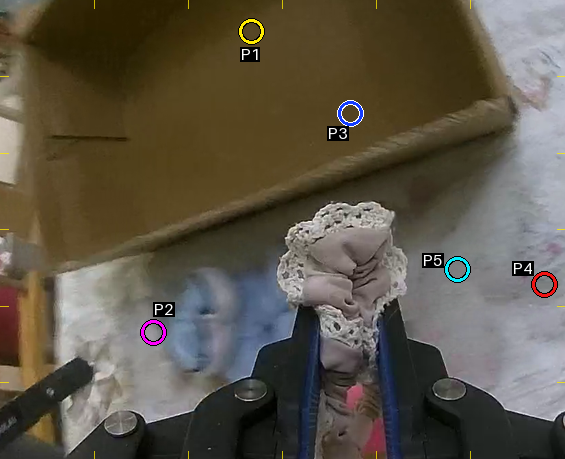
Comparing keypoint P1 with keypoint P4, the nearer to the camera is keypoint P4.
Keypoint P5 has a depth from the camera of 17.0 cm.
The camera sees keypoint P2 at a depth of 29.3 cm.
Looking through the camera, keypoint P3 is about 22.6 cm away.
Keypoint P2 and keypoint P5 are 21.8 cm apart.
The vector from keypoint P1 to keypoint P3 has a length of 9.7 cm.
